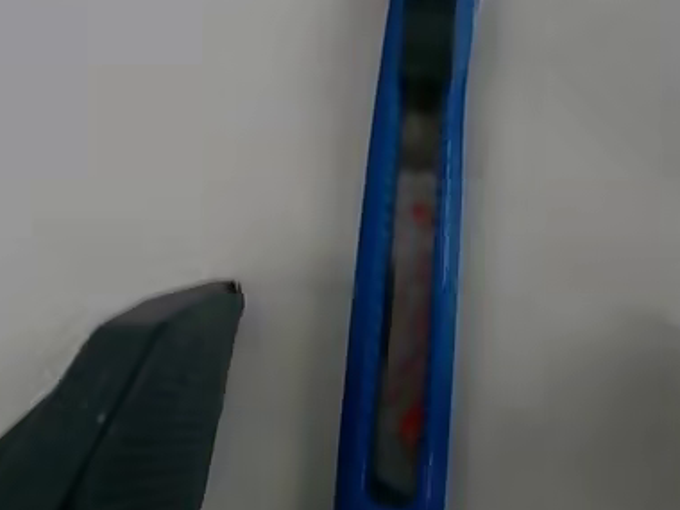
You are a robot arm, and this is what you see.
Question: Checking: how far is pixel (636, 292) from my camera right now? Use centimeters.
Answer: Around 10.1cm.

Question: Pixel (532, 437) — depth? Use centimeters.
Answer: Around 9.5cm.

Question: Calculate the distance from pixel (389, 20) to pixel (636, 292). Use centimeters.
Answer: Around 5.9cm.

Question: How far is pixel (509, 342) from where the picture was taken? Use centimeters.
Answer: Around 10.0cm.

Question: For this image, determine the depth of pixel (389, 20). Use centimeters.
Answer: Around 11.7cm.

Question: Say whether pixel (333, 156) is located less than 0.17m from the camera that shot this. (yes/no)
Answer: Yes.

